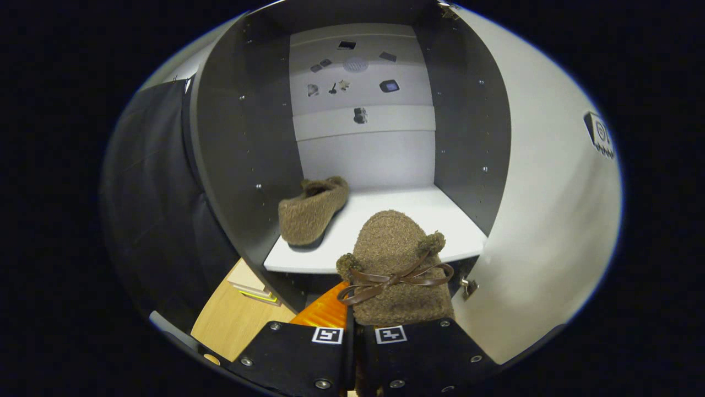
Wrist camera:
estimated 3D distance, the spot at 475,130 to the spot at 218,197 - 370 mm
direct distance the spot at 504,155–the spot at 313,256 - 301 mm
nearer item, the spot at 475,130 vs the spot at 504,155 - the spot at 504,155
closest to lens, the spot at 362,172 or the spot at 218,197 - the spot at 218,197
